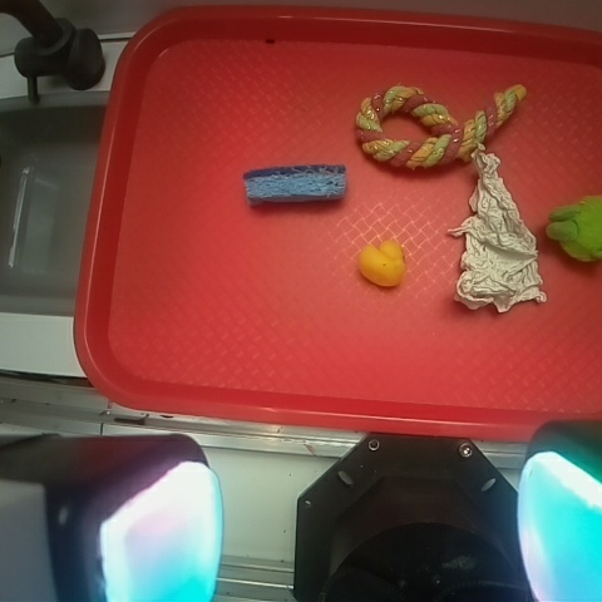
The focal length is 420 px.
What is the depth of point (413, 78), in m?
0.31
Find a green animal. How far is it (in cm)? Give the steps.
Pixel: (600, 228)
Edge pixels: (599, 196), (599, 261)
Apparent span = 261 - 196 = 65 px
True span ~ 4.4 cm
Depth = focal length * true span / apparent span = 420 * 4.4 / 65 = 28.4 cm
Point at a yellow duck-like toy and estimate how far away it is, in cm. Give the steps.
Pixel: (383, 265)
Edge pixels: (358, 264), (405, 264)
Apparent span = 405 - 358 = 47 px
True span ~ 3.2 cm
Depth = focal length * true span / apparent span = 420 * 3.2 / 47 = 28.6 cm
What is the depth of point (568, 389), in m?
0.29
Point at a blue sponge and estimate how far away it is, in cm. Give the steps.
Pixel: (295, 184)
Edge pixels: (245, 186), (346, 181)
Apparent span = sqrt((346 - 245)**2 + (186 - 181)**2) = 101 px
True span ~ 7.0 cm
Depth = focal length * true span / apparent span = 420 * 7.0 / 101 = 29.1 cm
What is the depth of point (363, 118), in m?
0.30
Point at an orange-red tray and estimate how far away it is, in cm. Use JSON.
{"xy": [227, 351], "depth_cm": 29.4}
